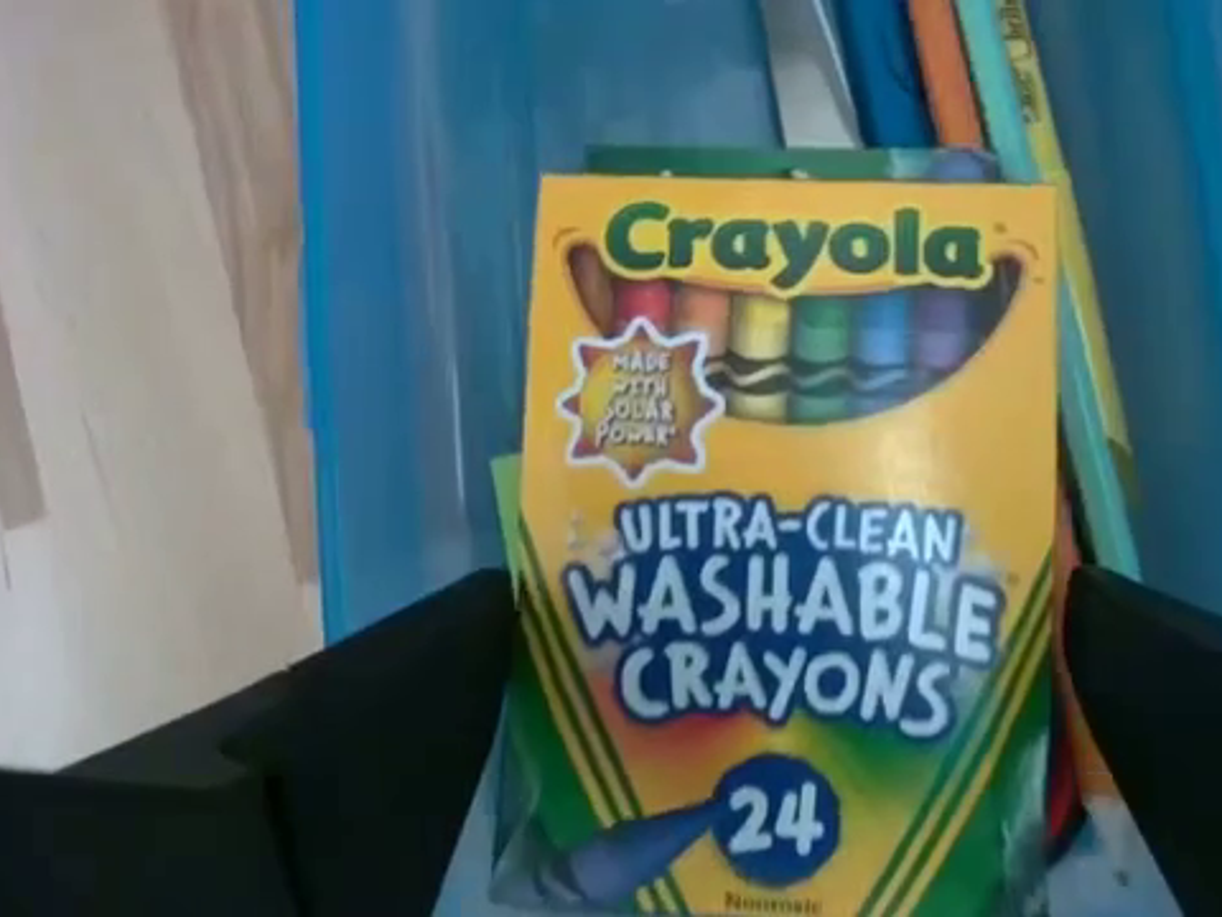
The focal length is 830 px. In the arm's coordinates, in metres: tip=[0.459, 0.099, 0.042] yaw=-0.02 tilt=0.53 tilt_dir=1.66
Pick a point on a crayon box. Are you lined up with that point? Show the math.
Crayon box: at (787, 533)
Spot straight below the gripper: (794, 603)
Gap right in the picture ≈ 0.000 m
Gap up in the picture ≈ 0.009 m
Picture right, in the arm's axes = (cos(yaw), sin(yaw)) = (cos(-0.02), sin(-0.02)) = (1.000, -0.020)
Picture up, in the arm's axes = (-sin(yaw), cos(yaw)) = (0.020, 1.000)
Move = gap right × picture right + gap up × picture up = 0.000 × (1.000, -0.020) + 0.009 × (0.020, 1.000) = (0.000, 0.009) m
Target = tip + move = (0.459, 0.099) + (0.000, 0.009) = (0.459, 0.108) m
Distance to move = √(0.000² + 0.009²) = 0.009 m
Lined up (within 0.02 m)? 0.009 < 0.02, so yes
